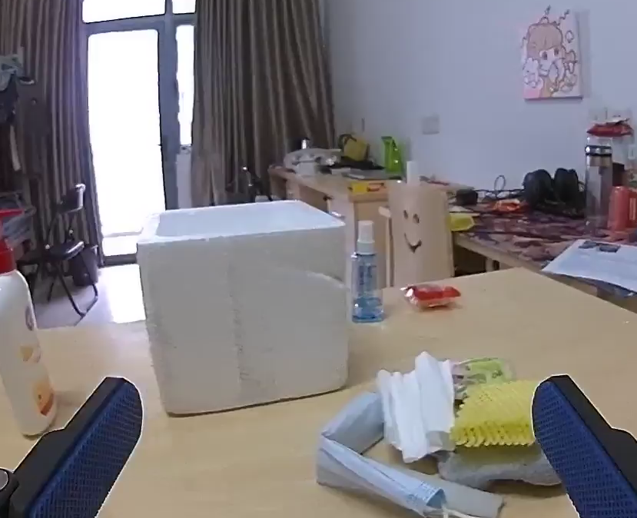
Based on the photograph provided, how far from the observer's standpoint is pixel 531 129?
1527 millimetres

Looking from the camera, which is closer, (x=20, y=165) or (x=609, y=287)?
(x=609, y=287)

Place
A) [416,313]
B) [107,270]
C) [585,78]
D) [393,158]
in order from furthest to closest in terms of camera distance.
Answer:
[107,270]
[393,158]
[585,78]
[416,313]

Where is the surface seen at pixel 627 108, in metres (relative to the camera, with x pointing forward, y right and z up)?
(1.091, 0.878, 0.422)

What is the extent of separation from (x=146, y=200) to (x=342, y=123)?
172.0 centimetres

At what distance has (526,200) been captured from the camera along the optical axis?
1330 mm

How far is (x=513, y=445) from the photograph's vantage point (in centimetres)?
27.9

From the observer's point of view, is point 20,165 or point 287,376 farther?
point 20,165

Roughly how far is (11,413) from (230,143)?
3400mm

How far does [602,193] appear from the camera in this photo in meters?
1.062

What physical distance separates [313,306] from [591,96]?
4.236ft

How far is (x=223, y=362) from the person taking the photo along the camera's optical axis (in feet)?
1.285

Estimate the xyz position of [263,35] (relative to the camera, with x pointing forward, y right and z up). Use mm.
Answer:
(3469, -448, 1775)

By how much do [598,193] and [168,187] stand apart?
3345 mm

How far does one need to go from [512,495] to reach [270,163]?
3588mm

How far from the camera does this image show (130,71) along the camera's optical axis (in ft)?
11.331

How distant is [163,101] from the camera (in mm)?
3559

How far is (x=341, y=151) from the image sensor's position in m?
3.091

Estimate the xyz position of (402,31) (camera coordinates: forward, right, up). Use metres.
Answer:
(2.385, 0.459, 1.262)

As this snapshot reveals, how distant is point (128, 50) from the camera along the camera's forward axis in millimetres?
3410

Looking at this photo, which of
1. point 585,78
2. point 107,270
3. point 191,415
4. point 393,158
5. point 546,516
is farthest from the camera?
point 107,270

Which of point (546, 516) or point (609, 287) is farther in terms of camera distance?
point (609, 287)

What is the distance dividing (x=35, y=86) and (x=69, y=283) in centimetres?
152.2
